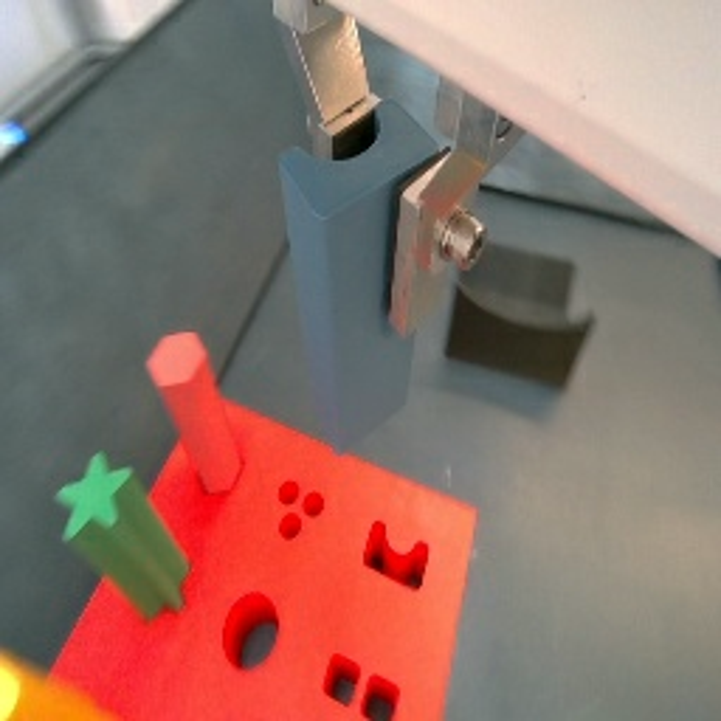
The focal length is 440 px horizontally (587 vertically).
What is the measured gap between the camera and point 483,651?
0.32m

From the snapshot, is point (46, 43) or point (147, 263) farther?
point (46, 43)

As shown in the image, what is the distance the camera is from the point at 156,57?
450mm

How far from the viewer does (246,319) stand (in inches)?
18.60

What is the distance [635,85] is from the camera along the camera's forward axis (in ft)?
0.20

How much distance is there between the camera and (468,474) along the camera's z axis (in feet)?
1.27

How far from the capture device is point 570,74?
64mm

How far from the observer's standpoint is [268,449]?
34.6cm

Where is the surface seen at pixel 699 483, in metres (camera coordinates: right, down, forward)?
(0.300, 0.077, 0.377)

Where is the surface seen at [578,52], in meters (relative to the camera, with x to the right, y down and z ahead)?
(0.033, -0.034, 0.063)

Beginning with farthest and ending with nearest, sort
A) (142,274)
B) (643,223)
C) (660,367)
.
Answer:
(643,223), (660,367), (142,274)

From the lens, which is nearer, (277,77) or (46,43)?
(277,77)

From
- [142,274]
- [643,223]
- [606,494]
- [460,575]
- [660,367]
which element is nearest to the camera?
[460,575]

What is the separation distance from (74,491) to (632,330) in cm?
50.4

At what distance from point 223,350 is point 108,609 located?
0.21 meters

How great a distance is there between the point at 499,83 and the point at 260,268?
0.45m

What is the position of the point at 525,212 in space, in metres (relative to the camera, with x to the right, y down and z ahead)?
(0.221, -0.145, 0.561)

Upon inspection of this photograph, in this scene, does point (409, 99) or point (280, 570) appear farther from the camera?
point (409, 99)

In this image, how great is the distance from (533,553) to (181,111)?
0.46 metres

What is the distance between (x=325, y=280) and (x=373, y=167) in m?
0.03

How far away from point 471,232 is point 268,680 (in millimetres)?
245

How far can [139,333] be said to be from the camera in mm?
387

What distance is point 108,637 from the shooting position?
0.28 metres
